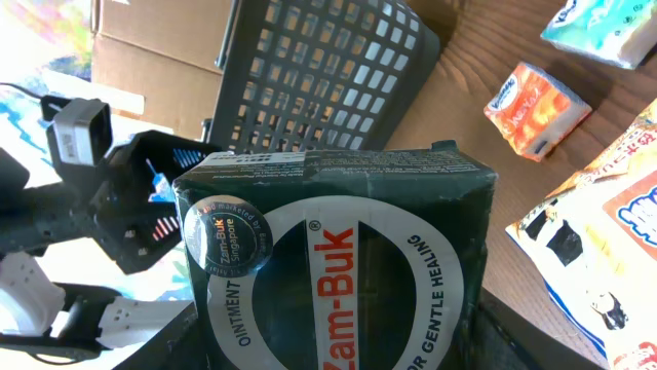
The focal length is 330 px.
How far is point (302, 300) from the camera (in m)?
0.067
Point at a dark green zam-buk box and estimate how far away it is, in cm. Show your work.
Position in the image: (334, 236)
Edge pixels: (189, 266), (486, 253)
Size in pixels = sqrt((486 - 189)^2 + (266 - 253)^2) = 297 px
Physical size ≈ 5.8 cm
Depth = focal length * physical size / size in pixels = 330 * 5.8 / 297 = 6.4 cm
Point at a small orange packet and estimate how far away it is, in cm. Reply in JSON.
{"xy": [535, 111], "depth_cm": 25.7}
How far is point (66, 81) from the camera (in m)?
0.760
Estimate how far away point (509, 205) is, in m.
0.292
